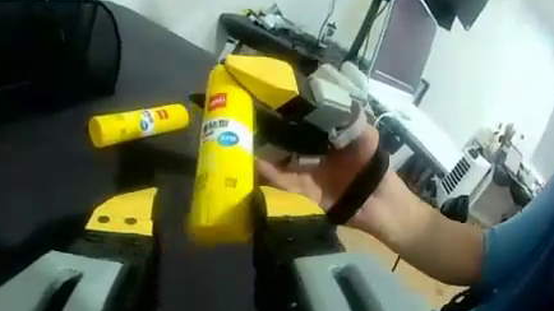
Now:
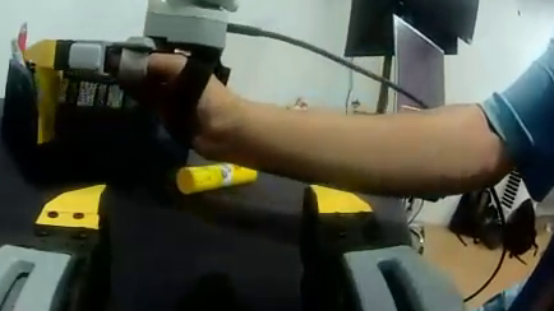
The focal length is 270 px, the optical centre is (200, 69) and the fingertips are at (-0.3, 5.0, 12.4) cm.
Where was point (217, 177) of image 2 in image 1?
[135, 128]
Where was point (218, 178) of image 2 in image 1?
[136, 129]
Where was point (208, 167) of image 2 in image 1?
[124, 115]
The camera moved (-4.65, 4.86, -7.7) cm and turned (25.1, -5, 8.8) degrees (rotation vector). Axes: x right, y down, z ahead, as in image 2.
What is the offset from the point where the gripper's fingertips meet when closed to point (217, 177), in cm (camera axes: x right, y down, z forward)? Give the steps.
Same point in image 1: (135, 128)
Lens distortion: small
With the camera's turn undone = (135, 128) rotated by (-25.1, 5, -8.8) degrees = (170, 283)
Parallax in y = 283 - 177 = 106 px
Pixels from centre = 283 - 69 = 214 px
Depth = (focal length * move down - pixels from centre * move ahead) / parallax = (270 * 4.86 - 214 * (-7.7)) / 106 = (1312.2 - (-1647.8)) / 106 = 2960 / 106 = 27.9 cm
Right of the camera ≈ 1.9 cm
Down from the camera ≈ 11.9 cm
From the fingertips = (right, down, depth) - fingertips = (1.9, 11.9, 27.9) - (-0.3, 5.0, 12.4) = (2.2, 6.9, 15.5) cm
If I closed now, would that point be between the fingertips? no
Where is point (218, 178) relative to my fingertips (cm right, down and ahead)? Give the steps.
Same point in image 1: (136, 129)
Lens distortion: small
With the camera's turn undone = (136, 129) rotated by (-25.1, 5, -8.8) degrees = (171, 284)
Parallax in y = 284 - 178 = 106 px
Pixels from centre = 284 - 69 = 215 px
Depth = (focal length * move down - pixels from centre * move ahead) / parallax = (270 * 4.86 - 215 * (-7.7)) / 106 = (1312.2 - (-1655.5)) / 106 = 2967.7 / 106 = 28.0 cm
Right of the camera ≈ 2.1 cm
Down from the camera ≈ 12.0 cm
From the fingertips = (right, down, depth) - fingertips = (2.1, 12.0, 28.0) - (-0.3, 5.0, 12.4) = (2.4, 7.0, 15.6) cm
If I closed now, would that point be between the fingertips? no
